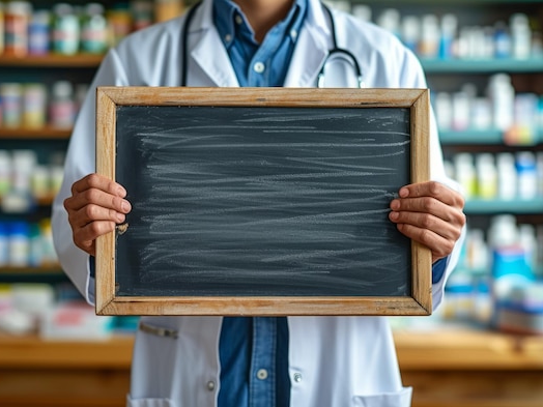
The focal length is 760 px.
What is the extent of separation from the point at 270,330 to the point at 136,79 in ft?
2.28

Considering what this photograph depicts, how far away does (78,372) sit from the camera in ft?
11.7

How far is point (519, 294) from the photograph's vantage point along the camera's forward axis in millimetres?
3491

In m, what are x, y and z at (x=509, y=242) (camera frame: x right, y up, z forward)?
(1.28, -0.21, 4.09)

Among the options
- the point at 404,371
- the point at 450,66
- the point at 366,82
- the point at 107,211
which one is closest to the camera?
the point at 107,211

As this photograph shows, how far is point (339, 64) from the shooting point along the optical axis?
181 cm

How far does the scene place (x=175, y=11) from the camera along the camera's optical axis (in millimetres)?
3990

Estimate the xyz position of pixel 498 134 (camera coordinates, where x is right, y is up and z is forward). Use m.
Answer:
(1.20, 0.37, 4.00)

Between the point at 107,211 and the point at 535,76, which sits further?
the point at 535,76

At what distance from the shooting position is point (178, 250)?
1.51m

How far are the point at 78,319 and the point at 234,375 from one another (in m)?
2.09

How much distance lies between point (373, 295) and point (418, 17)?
3253mm

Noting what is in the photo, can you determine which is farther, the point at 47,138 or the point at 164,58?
the point at 47,138

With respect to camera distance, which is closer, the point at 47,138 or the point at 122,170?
the point at 122,170

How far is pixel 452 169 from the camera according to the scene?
13.7 ft

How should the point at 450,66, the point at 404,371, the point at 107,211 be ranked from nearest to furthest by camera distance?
1. the point at 107,211
2. the point at 404,371
3. the point at 450,66

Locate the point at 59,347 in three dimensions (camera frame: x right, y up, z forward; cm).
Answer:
(-98, -67, 350)

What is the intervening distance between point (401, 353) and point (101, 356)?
54.1 inches

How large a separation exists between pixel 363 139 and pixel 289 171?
16cm

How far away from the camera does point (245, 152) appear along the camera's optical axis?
60.7 inches

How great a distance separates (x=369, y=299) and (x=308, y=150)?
0.32 meters

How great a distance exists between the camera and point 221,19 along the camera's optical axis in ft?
6.01

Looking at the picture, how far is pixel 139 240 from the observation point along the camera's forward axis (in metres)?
1.50
